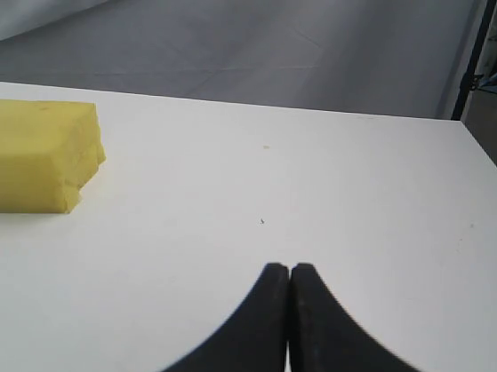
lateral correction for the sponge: left
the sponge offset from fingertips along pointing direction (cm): 27.1
